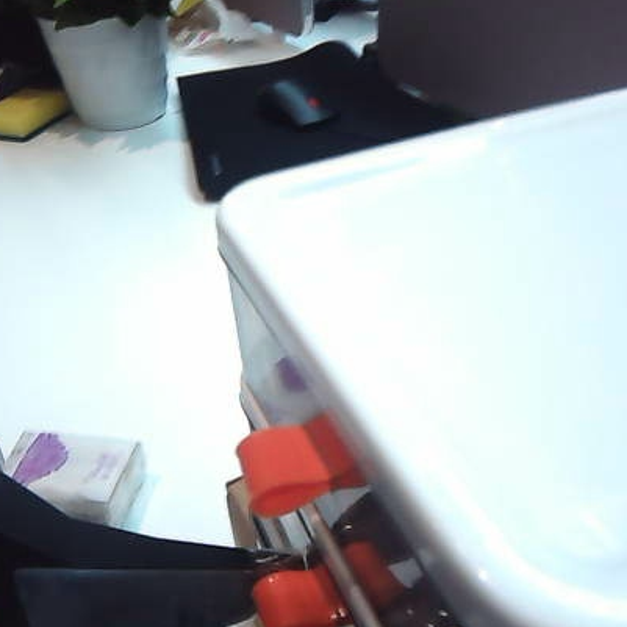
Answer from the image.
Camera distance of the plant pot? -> 82.2 centimeters
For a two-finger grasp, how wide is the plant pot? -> 12.7 centimeters
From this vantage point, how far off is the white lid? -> 12.5 centimeters
